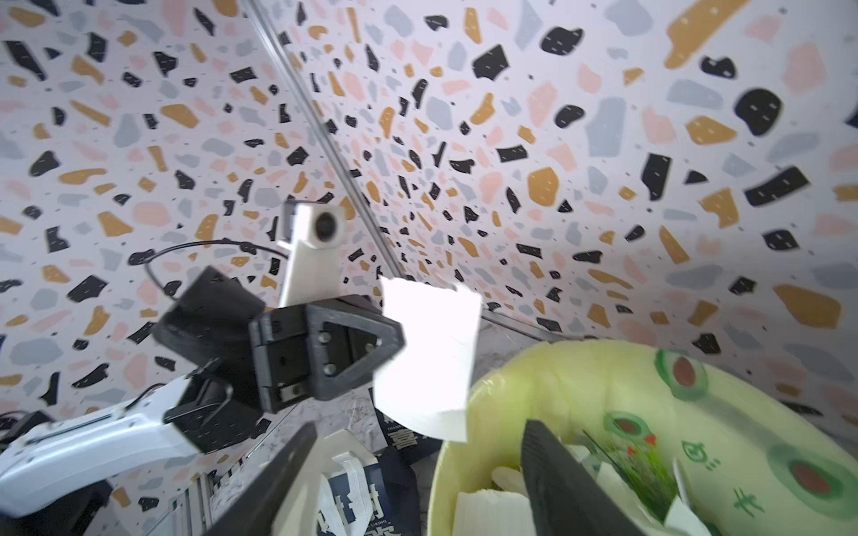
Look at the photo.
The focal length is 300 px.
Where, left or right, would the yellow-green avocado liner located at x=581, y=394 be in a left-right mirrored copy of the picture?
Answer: Left.
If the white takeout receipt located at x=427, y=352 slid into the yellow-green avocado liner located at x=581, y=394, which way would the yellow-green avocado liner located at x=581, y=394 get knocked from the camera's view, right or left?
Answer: Right.
